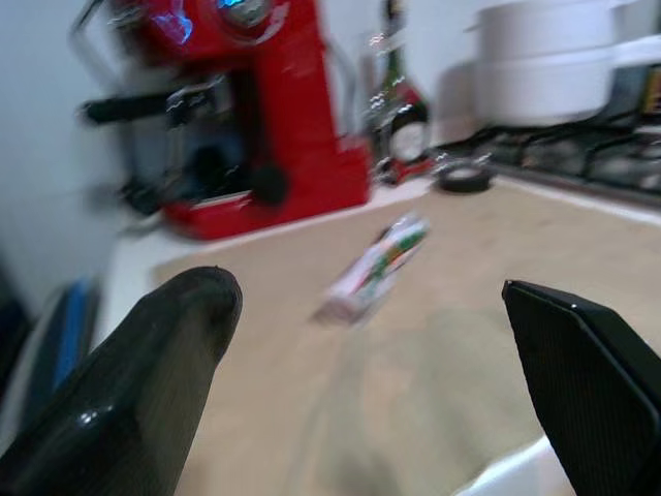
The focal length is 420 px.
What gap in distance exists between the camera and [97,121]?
45.9 cm

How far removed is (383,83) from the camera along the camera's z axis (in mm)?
603

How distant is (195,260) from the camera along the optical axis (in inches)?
16.39

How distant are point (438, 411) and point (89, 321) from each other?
18.01 inches

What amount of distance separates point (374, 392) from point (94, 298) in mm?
494

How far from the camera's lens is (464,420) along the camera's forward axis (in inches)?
7.82

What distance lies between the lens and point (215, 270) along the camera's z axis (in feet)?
0.302

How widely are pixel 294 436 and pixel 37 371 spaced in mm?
339

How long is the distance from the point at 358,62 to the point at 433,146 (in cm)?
18.0

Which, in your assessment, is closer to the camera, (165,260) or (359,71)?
(165,260)

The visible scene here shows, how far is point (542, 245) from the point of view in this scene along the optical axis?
1.148 feet

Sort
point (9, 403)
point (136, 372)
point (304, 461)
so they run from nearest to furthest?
point (136, 372) < point (304, 461) < point (9, 403)

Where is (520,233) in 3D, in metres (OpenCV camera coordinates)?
(0.169, -0.013, 0.379)

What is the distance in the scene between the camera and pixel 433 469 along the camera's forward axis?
17.8 centimetres

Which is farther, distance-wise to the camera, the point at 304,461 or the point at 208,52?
the point at 208,52

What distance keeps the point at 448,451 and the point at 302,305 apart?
15.1 centimetres

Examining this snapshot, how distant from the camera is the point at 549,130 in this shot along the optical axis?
0.608 metres

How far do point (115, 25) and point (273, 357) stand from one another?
14.18 inches

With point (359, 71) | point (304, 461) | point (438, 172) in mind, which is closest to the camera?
point (304, 461)

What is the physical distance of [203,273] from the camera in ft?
0.293

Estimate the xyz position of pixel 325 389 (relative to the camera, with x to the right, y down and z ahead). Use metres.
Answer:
(-0.004, 0.077, 0.228)

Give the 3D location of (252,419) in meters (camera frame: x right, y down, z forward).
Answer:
(-0.042, 0.088, 0.215)

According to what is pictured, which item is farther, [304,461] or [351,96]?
[351,96]
